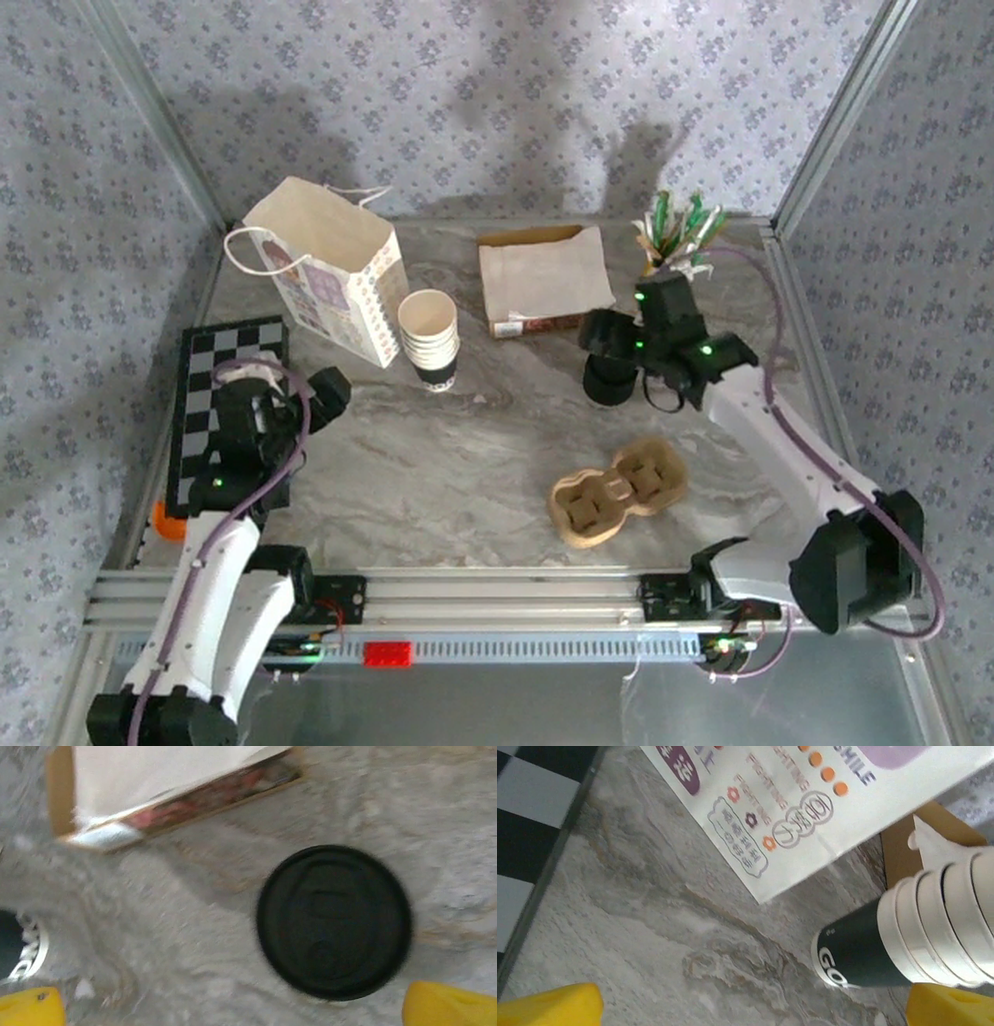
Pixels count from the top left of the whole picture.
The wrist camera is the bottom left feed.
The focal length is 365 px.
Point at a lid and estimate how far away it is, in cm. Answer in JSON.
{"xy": [334, 921], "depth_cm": 19.5}
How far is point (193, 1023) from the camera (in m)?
0.28
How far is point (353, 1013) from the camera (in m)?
0.25
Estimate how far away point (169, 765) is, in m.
0.29
